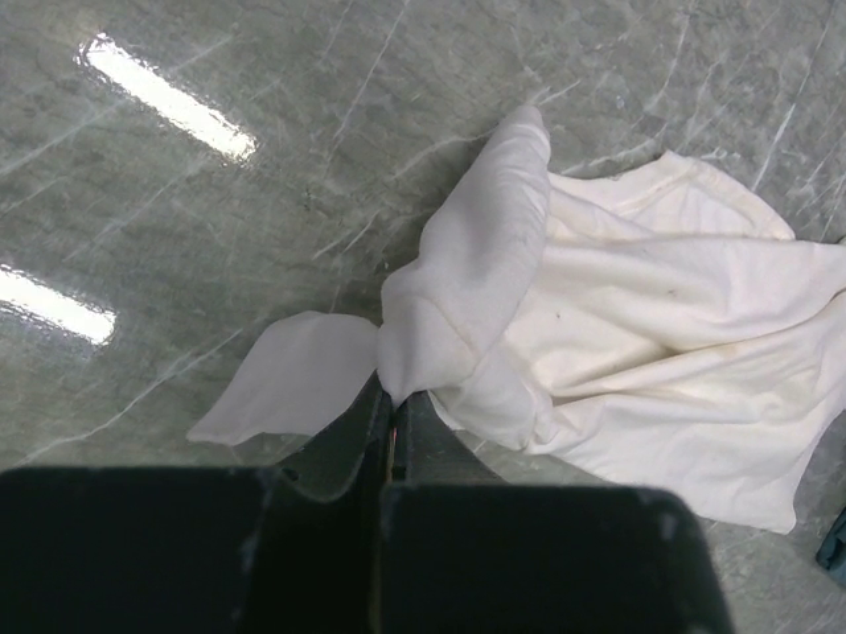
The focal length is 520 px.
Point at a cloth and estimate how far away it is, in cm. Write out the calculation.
Position in the image: (636, 326)
Endpoints: (573, 463), (680, 157)
Apparent span = √((680 - 573)² + (463 - 157)²) = 324 px
True span ≈ 21.8 cm
Depth = focal length · true span / apparent span = 520 · 21.8 / 324 = 35.0 cm
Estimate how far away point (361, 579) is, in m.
0.062
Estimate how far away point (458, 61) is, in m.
0.266
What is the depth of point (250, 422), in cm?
25.6
